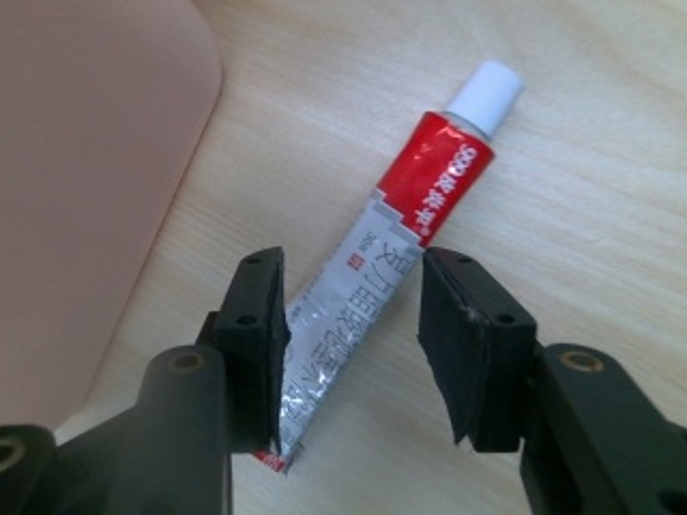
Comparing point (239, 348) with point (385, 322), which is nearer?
point (239, 348)

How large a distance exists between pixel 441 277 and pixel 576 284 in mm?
63

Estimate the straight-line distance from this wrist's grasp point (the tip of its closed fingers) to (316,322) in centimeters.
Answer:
2.2

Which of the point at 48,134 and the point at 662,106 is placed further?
the point at 662,106

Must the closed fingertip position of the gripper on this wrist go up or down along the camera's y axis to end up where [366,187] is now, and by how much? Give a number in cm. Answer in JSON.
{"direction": "up", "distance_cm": 2.7}

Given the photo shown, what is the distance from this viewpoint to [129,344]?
0.153m

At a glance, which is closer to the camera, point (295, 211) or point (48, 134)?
point (48, 134)

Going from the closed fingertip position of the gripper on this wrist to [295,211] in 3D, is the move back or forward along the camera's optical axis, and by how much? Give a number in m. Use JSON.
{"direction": "forward", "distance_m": 0.031}

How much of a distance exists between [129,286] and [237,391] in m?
0.091

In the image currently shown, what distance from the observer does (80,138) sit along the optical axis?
9.8 cm

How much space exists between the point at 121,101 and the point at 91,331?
7.2 cm

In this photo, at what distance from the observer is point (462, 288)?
8.5cm

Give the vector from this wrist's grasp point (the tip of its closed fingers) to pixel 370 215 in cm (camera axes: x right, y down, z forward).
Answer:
(0.6, -1.7, 1.0)

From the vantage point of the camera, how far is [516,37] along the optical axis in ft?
0.435

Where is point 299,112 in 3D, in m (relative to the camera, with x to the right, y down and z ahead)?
(-0.014, -0.044, 0.142)

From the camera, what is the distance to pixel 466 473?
0.463ft

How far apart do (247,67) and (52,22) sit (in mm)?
70

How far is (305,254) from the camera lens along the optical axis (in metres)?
0.144

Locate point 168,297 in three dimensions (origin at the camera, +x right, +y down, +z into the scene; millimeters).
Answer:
(-58, 13, 151)

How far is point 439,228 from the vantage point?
0.411ft

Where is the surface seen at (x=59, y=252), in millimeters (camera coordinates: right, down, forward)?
(-69, -1, 108)

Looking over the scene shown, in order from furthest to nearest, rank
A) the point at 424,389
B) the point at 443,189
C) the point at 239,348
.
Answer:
1. the point at 424,389
2. the point at 443,189
3. the point at 239,348

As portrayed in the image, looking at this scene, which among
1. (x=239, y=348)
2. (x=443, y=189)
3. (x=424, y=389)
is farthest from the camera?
(x=424, y=389)

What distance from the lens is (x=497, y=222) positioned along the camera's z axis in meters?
0.136

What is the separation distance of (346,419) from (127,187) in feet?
0.307

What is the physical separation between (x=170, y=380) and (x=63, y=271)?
2.65 inches

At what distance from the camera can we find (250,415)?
0.246 ft
